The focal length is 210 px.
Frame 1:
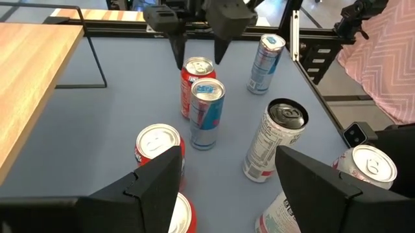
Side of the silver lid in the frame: right.
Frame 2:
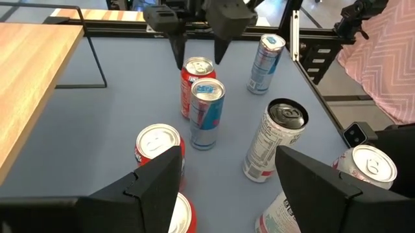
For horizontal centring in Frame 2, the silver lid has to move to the left.
